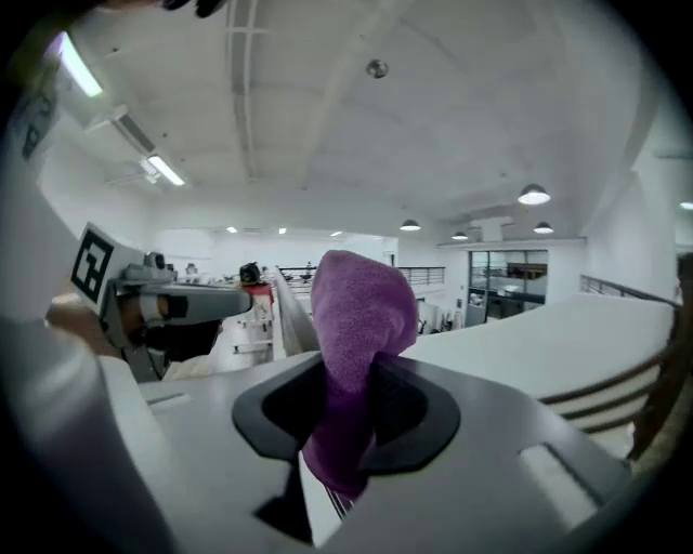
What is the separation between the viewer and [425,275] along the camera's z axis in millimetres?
6864

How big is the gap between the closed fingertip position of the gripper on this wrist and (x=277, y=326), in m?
2.830

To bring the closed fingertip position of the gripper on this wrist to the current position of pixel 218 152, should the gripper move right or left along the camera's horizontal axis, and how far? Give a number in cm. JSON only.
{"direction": "left", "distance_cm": 260.7}

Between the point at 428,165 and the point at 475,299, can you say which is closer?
the point at 428,165

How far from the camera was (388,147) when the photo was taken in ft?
9.411

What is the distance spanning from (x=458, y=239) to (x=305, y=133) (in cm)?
693.7

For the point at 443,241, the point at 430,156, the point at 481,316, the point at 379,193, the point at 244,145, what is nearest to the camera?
the point at 244,145

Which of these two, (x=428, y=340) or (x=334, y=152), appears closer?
(x=428, y=340)

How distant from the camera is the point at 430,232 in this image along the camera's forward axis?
657.0 centimetres

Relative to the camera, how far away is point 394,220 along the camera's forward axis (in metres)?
5.588

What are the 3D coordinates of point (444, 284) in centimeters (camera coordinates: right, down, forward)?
(468.0, 56.9, 728.0)

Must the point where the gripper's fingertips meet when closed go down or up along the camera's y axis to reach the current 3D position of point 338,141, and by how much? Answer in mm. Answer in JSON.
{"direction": "up", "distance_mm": 2681}

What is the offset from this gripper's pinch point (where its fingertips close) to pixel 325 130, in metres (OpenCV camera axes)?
(-0.422, -2.687, 2.332)

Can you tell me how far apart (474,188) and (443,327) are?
6199 mm

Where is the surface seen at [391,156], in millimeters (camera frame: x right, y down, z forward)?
(956, -2595, 3129)

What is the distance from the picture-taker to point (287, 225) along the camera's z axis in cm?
434.5

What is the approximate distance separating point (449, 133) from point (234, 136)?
388.4cm

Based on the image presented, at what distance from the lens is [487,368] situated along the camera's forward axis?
40.54 inches

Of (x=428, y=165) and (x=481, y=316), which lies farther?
(x=481, y=316)

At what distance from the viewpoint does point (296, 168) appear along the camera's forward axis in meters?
3.447

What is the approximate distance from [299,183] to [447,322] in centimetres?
832.2

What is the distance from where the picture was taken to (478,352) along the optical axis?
3.773ft

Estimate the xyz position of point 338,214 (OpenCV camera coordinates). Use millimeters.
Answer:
(-308, -1746, 4764)

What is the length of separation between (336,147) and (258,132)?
5.147 ft

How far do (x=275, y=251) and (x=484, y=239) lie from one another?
8.361 m

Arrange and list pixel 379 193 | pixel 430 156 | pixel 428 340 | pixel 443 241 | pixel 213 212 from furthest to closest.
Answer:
pixel 443 241
pixel 379 193
pixel 213 212
pixel 430 156
pixel 428 340

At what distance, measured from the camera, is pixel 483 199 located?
4079 millimetres
